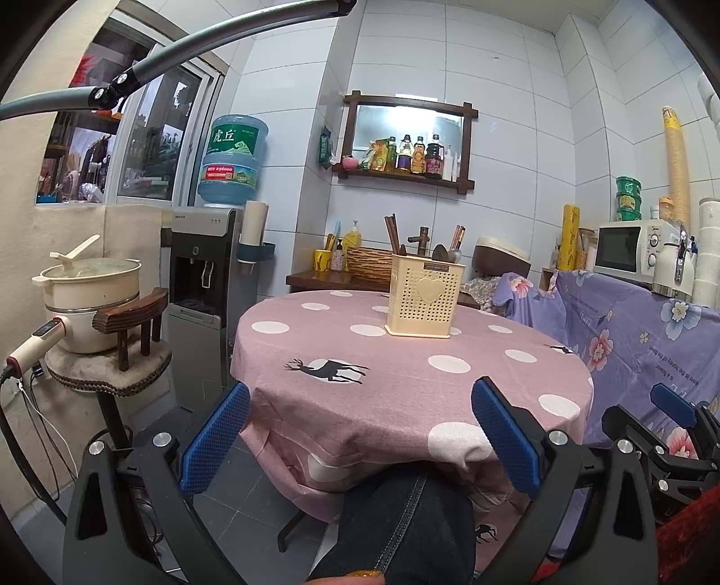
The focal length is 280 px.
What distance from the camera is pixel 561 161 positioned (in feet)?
3.857

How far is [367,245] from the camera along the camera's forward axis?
1.488 m

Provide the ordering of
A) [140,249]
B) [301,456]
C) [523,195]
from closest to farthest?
[301,456]
[140,249]
[523,195]

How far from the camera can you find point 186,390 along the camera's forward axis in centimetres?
105.3

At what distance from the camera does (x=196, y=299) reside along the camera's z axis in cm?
100.1

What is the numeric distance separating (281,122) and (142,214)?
0.732m

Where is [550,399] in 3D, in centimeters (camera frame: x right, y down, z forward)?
(26.9, 13.8, 30.5)

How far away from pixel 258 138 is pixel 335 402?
3.568 feet

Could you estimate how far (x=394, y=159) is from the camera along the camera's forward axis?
1.305m

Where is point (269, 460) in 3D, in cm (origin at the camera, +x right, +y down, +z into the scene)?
(-12.8, 22.3, 32.7)

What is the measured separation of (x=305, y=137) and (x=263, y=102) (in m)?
0.347

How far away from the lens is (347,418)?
258 mm

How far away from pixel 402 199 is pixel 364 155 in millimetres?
322

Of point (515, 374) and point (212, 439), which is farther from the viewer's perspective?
point (515, 374)

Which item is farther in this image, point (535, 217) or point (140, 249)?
point (535, 217)

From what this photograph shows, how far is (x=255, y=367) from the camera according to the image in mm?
334

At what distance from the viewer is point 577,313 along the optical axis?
0.913m
